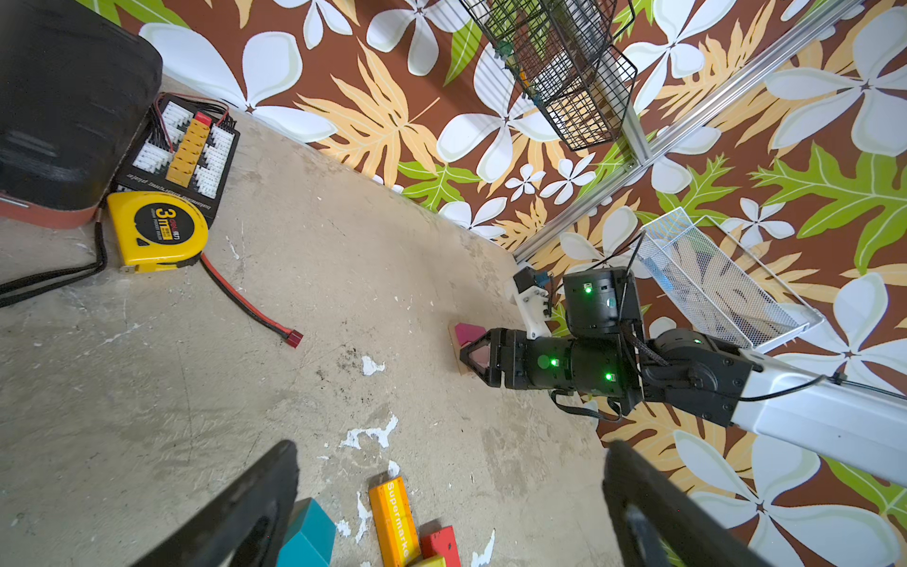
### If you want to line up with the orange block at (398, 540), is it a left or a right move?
left

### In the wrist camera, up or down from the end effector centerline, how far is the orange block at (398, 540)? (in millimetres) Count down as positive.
+207

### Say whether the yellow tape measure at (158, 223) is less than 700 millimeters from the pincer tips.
yes

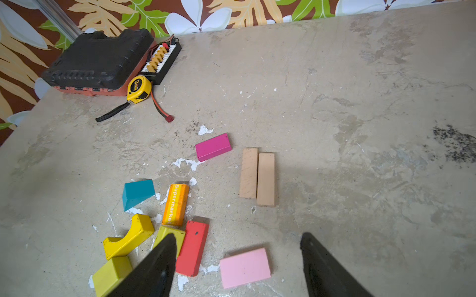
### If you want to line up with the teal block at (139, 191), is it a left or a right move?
left

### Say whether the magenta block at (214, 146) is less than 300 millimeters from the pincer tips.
yes

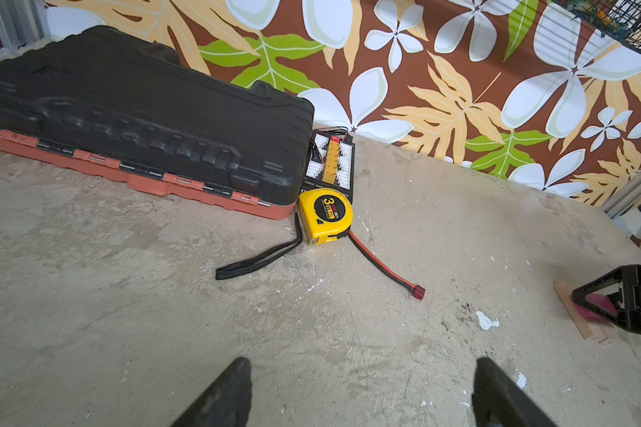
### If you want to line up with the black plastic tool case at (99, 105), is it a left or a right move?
left

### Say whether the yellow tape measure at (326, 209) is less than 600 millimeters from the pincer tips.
yes

